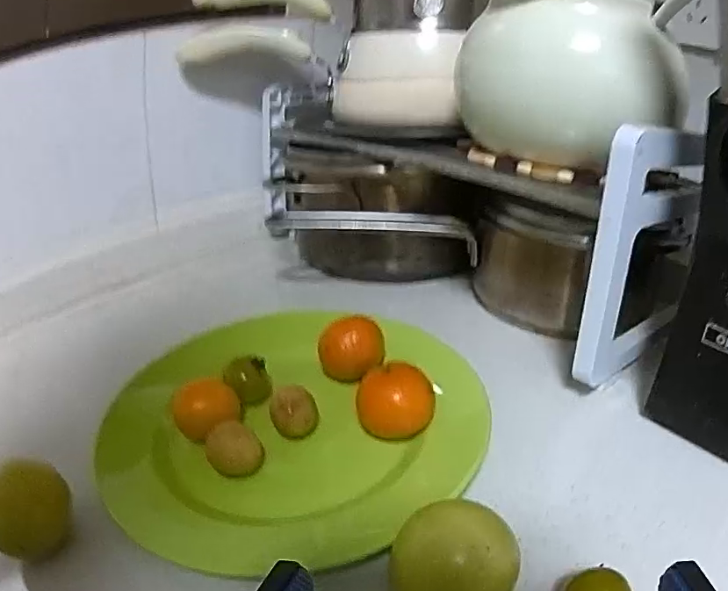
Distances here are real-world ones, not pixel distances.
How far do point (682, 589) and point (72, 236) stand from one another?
21.62 inches

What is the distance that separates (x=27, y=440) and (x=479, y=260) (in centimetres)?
35.4

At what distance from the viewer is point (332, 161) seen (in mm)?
436

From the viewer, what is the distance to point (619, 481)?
0.24 meters

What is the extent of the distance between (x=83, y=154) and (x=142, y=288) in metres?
0.15

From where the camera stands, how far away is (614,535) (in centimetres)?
21.3

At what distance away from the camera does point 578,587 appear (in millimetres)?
169

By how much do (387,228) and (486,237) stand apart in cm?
7.5

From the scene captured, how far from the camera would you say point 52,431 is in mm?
308

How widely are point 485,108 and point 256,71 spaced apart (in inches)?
12.26

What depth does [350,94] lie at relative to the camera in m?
0.44

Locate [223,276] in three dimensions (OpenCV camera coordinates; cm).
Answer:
(-13.6, -2.3, 51.3)

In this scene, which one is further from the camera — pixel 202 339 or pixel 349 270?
pixel 349 270

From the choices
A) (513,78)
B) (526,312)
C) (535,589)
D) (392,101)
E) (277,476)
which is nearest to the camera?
(535,589)

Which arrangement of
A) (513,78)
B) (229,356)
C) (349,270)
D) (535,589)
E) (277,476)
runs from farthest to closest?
(349,270), (229,356), (513,78), (277,476), (535,589)

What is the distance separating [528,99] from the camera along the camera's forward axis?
29.1cm

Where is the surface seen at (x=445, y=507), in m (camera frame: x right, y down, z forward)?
(0.028, 0.076, 0.183)

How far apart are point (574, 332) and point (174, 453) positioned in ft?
0.93

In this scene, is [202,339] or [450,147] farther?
[450,147]

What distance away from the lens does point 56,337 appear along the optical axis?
0.43 meters

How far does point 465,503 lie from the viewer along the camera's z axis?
18.4 centimetres

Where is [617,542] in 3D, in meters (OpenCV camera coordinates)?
(0.114, 0.111, 0.208)
